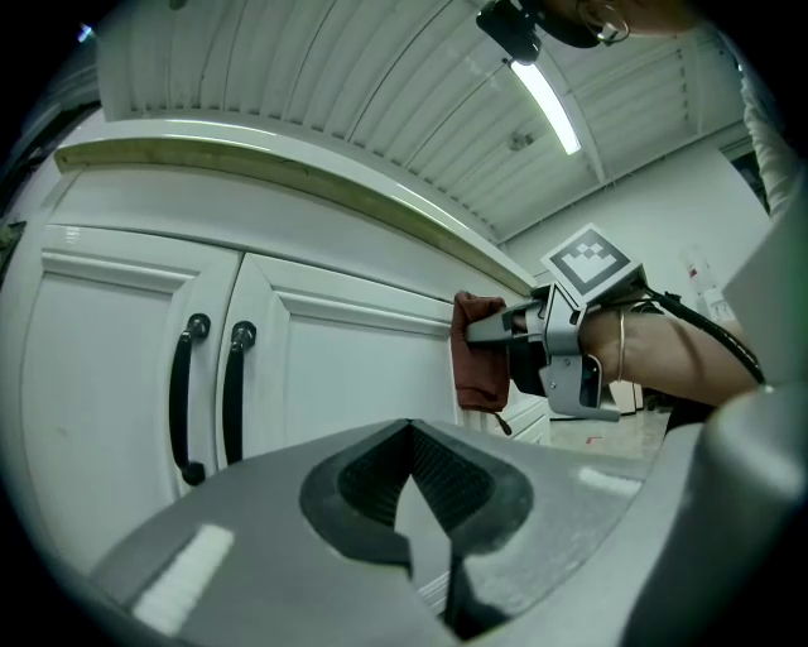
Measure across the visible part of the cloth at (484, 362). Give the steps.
True size ≈ 6.4 cm
Endpoints: (453, 364), (507, 362)
Size in the image = √((507 - 453)² + (364 - 362)²) = 54 px
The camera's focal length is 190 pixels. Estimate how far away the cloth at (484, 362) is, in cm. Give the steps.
Distance from the camera = focal length · true size / size in the image = 190 · 6.4 / 54 = 22.5 cm
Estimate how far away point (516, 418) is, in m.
0.299
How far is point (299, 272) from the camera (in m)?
0.158
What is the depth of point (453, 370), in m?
0.229
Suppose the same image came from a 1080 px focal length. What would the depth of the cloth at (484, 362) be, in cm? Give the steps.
Distance from the camera = focal length · true size / size in the image = 1080 · 6.4 / 54 = 128.0 cm
